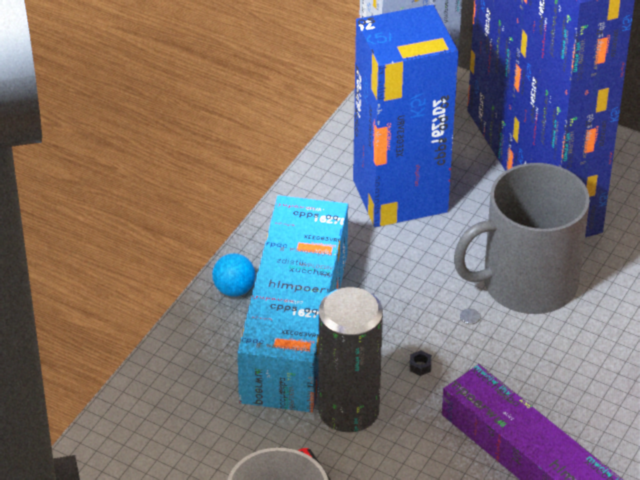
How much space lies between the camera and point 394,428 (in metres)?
1.873

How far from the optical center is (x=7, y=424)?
1.452 m

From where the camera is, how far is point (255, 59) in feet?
11.071

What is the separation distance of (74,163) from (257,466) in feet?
5.011

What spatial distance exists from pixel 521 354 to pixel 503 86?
0.272 metres

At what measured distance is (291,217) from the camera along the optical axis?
77.16 inches

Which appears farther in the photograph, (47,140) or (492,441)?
(47,140)

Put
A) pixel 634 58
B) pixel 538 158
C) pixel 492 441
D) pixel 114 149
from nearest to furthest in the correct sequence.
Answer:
pixel 492 441
pixel 538 158
pixel 634 58
pixel 114 149

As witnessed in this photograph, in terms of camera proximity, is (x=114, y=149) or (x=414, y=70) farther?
(x=114, y=149)

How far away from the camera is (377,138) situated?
1.965 meters

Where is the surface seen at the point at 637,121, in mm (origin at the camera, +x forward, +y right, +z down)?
(2373, 348, -130)

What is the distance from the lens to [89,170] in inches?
125.78

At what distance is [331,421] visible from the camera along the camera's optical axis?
6.102 ft

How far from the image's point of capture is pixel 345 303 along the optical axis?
5.883ft

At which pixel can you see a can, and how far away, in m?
(349, 359), 1.796 m

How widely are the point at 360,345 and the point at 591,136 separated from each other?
31.8 centimetres

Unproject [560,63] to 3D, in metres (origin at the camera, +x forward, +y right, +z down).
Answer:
(1.898, 0.211, -0.155)

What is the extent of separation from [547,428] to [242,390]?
0.871 feet
